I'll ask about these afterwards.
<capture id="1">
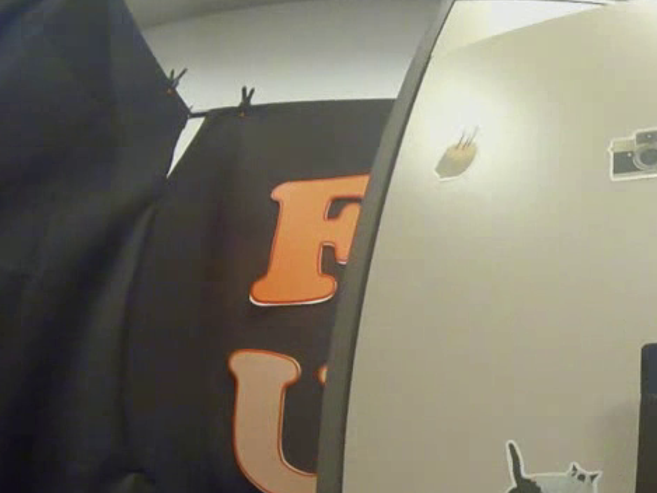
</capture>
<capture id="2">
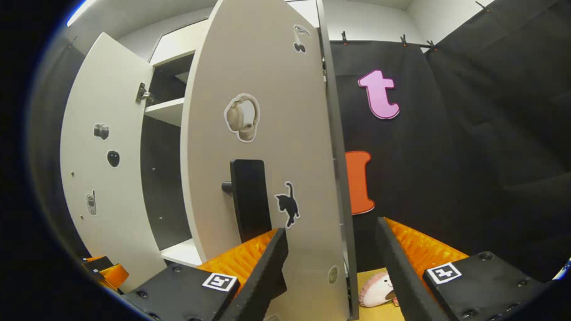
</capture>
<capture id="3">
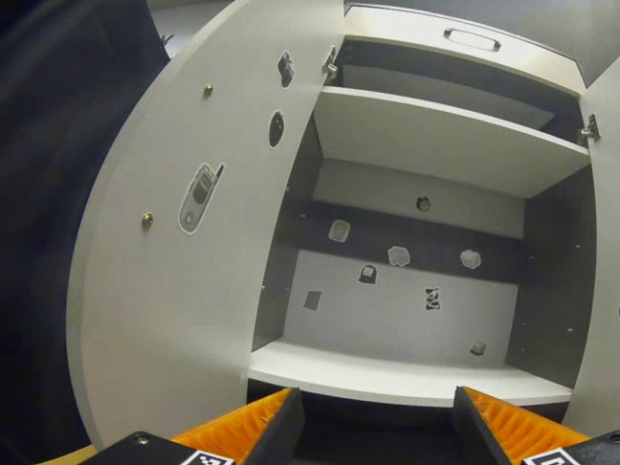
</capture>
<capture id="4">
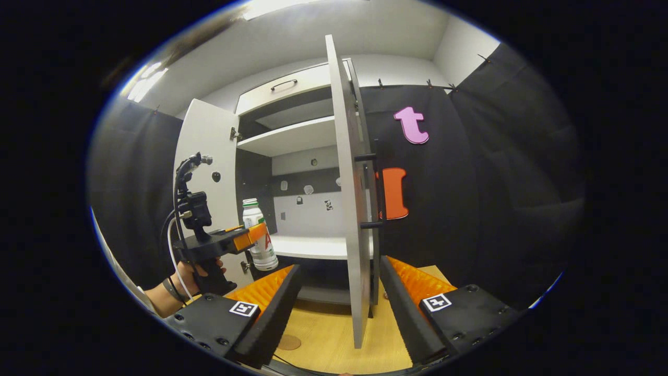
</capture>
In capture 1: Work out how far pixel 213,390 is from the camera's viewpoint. Approx. 82.1 cm
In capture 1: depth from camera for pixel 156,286 Approx. 90.8 cm
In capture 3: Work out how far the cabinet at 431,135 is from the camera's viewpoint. Approx. 45.9 cm
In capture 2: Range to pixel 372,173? Approx. 83.1 cm
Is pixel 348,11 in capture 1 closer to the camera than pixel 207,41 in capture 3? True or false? False
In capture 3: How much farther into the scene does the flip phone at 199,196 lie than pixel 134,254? Approx. 5.4 cm
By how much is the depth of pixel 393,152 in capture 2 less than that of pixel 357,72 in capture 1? 65.9 cm
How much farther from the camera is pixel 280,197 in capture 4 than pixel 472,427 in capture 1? 63.0 cm
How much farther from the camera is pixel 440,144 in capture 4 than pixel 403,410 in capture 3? 32.7 cm
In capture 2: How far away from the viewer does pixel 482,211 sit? Approx. 54.3 cm
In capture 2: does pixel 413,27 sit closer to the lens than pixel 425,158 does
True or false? False
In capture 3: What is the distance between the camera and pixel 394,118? Approx. 44.4 cm
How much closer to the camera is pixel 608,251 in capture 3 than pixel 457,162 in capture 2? 45.3 cm
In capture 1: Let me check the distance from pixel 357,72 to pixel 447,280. Approx. 139.2 cm
